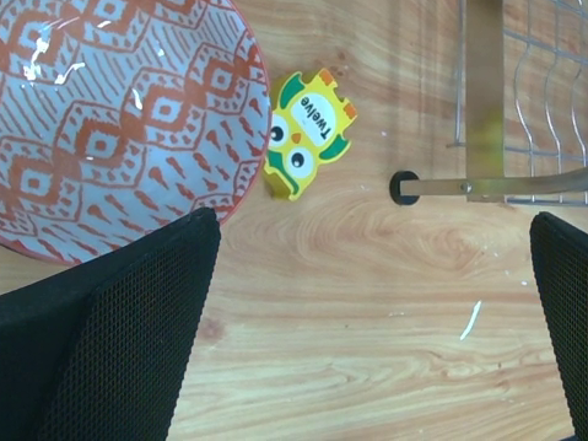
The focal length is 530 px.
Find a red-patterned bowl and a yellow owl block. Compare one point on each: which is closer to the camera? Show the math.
Red-patterned bowl: at (87, 103), depth ≈ 21.9 cm
Yellow owl block: at (312, 116), depth ≈ 29.6 cm
Compare the depths: 21.9 < 29.6
Closer to the camera: red-patterned bowl
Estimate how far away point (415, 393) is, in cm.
35.9
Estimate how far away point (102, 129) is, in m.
0.222
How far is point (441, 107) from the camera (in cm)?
39.3
